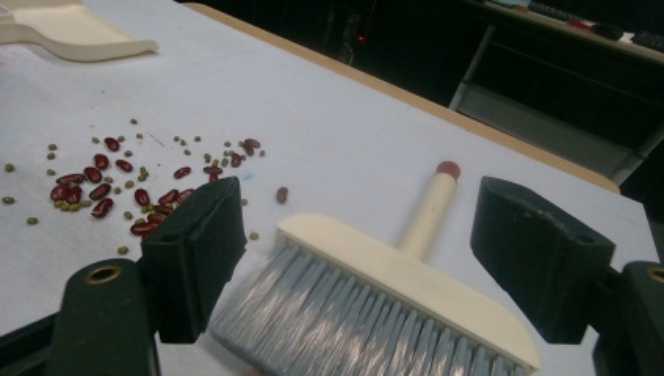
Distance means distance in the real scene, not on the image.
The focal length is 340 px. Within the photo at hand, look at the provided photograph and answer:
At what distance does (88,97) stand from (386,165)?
0.932ft

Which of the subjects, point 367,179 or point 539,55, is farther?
point 539,55

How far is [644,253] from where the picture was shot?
310 mm

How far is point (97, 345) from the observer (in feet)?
0.161

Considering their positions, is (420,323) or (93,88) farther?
(93,88)

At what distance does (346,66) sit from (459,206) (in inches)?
13.78

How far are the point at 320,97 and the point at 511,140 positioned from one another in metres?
0.285

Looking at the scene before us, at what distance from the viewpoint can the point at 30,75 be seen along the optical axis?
31.9 centimetres

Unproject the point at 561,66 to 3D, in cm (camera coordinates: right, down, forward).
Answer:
(95.8, -50.5, 140.6)

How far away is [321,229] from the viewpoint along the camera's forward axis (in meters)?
0.212

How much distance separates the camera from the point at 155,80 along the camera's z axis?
14.28 inches

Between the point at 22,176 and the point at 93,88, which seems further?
the point at 93,88

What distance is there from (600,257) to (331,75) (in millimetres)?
447

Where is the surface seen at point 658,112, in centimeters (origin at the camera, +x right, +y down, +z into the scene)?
(125.6, -29.1, 130.1)

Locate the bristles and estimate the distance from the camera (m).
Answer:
(345, 321), 0.179 m

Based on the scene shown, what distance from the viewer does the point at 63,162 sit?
0.792 feet

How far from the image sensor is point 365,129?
37.6 centimetres

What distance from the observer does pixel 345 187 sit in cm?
28.9
